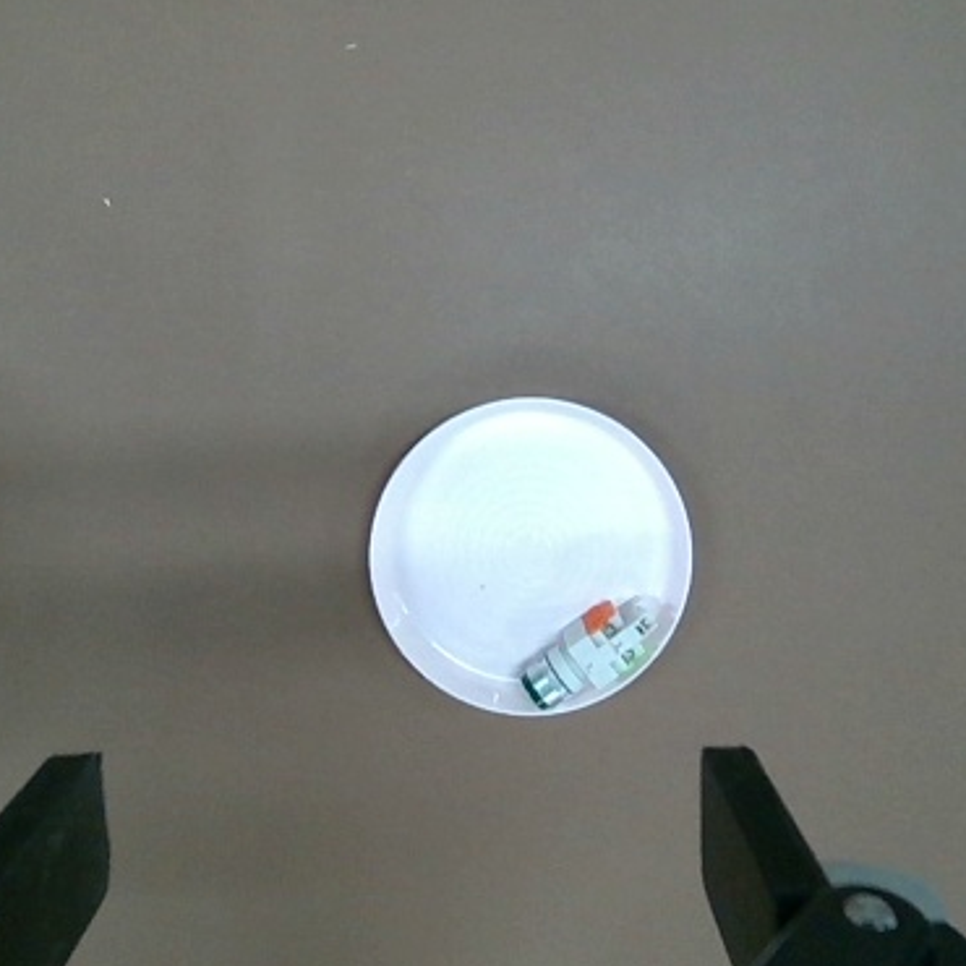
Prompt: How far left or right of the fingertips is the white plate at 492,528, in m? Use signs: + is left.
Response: -0.03

